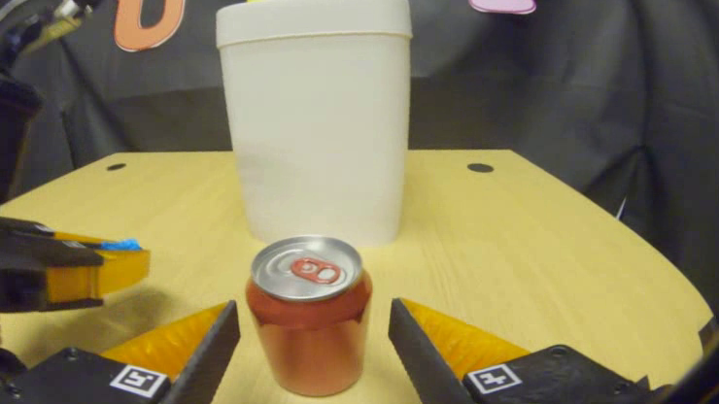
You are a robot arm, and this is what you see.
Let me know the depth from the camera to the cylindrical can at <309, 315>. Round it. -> 5 in
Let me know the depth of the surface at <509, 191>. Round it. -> 19 in
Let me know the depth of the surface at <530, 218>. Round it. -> 15 in
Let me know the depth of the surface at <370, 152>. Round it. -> 12 in
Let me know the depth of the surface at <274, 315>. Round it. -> 5 in
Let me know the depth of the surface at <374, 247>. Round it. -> 14 in
